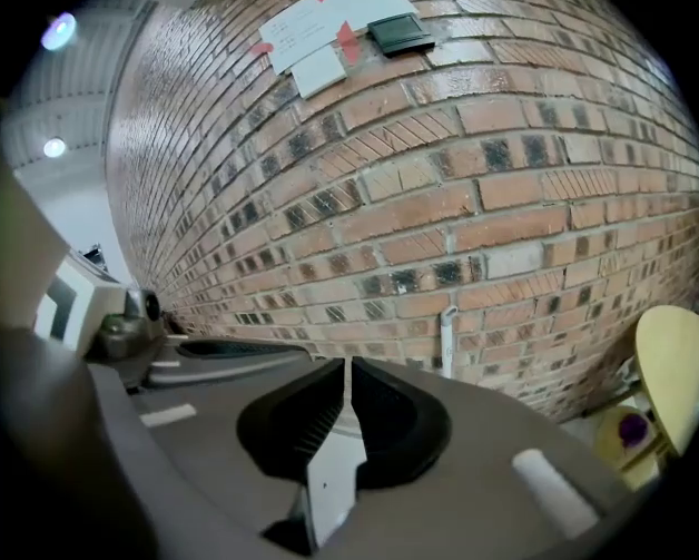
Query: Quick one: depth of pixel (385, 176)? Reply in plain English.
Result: Its depth is about 24.4 cm.
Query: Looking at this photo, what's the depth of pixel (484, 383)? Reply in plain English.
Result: The depth is 35.9 cm.
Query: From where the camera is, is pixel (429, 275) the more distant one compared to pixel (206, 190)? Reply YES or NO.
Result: NO.
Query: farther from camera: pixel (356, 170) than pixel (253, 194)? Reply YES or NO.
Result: NO.
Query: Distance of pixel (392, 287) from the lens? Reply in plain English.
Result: Maybe 32.8 cm.
